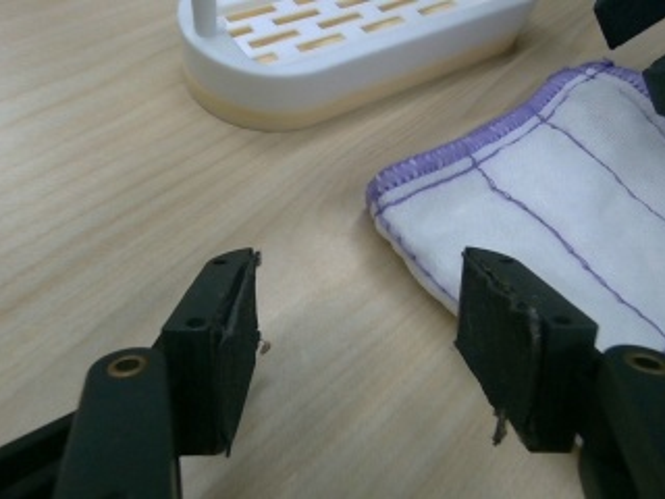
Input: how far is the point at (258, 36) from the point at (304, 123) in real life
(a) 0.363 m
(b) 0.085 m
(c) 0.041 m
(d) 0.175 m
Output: c
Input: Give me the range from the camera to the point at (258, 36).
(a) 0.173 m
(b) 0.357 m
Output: a
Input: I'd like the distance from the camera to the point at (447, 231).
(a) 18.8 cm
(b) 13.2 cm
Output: b
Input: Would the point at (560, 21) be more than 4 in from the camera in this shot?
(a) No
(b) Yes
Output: b
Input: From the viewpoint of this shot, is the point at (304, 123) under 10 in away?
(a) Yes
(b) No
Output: a
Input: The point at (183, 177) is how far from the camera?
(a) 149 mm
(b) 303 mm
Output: a
